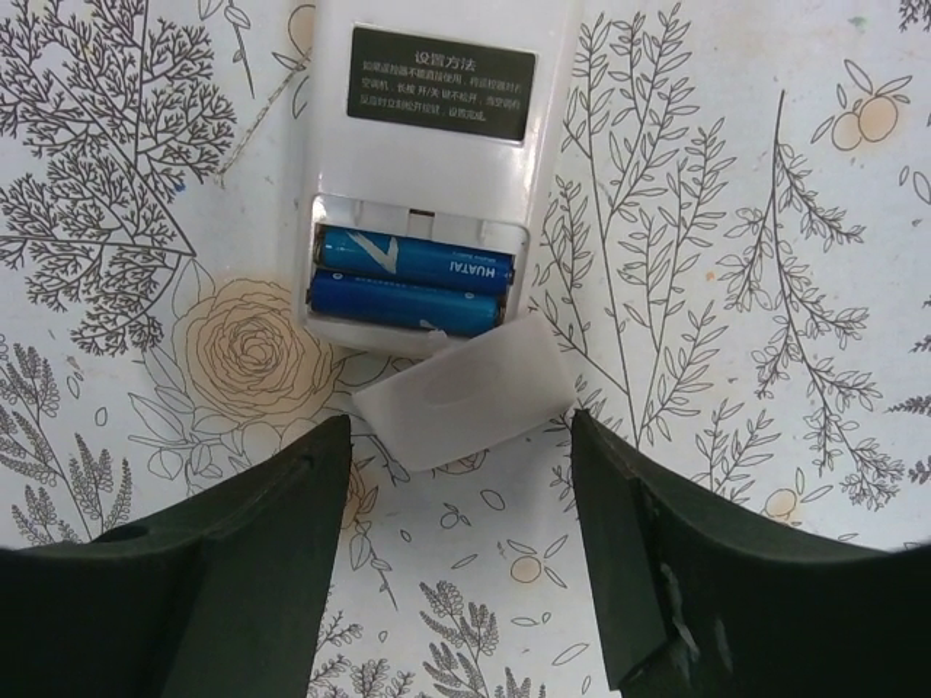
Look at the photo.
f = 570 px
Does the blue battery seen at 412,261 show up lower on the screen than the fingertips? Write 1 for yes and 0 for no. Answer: 0
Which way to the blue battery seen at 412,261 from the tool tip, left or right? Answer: Left
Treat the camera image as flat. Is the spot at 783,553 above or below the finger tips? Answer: Below
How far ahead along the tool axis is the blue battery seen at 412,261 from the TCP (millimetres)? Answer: 17 mm
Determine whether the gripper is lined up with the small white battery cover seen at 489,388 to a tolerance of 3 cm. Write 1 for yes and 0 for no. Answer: 1
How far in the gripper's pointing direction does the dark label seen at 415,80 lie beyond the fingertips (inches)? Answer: 1.4 in
